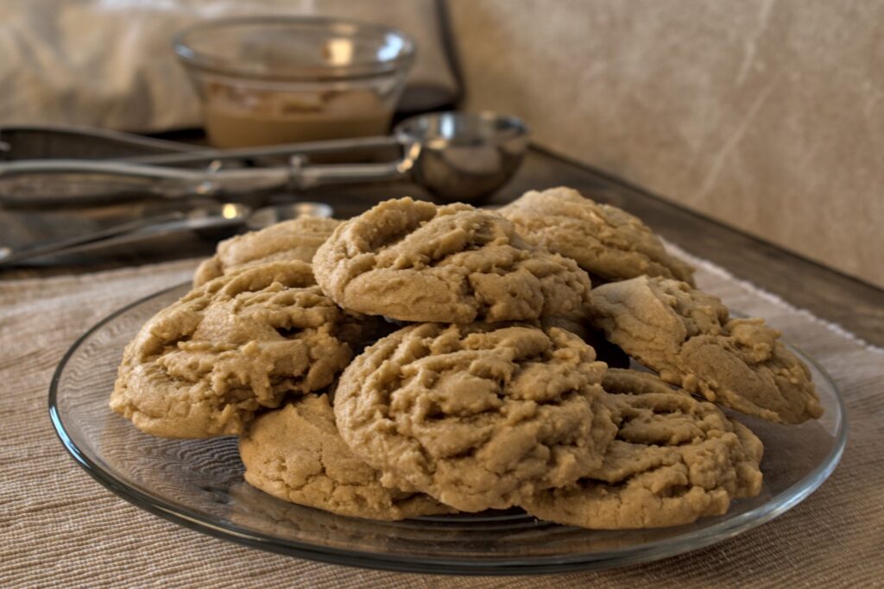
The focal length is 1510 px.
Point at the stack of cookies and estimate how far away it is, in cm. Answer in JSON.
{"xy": [471, 368], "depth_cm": 37.1}
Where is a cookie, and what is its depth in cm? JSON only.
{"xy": [445, 266], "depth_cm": 39.1}
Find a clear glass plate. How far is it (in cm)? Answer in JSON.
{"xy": [383, 545], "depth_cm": 35.3}
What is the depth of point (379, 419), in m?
0.37
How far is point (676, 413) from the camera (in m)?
0.39
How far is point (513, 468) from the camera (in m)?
0.35
